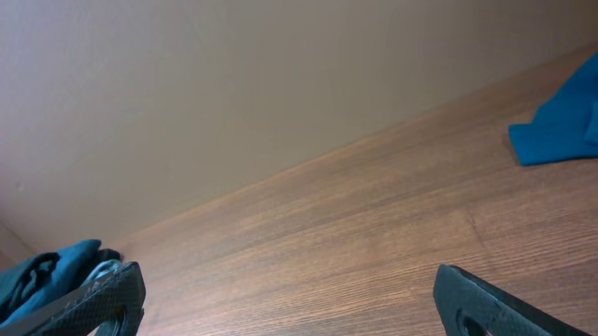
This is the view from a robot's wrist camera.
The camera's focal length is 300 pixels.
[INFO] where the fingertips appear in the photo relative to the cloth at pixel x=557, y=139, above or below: below
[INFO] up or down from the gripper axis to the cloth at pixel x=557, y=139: down
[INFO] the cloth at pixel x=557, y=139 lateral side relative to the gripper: right
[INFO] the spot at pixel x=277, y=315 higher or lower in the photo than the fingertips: lower
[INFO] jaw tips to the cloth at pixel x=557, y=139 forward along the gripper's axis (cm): 25.3
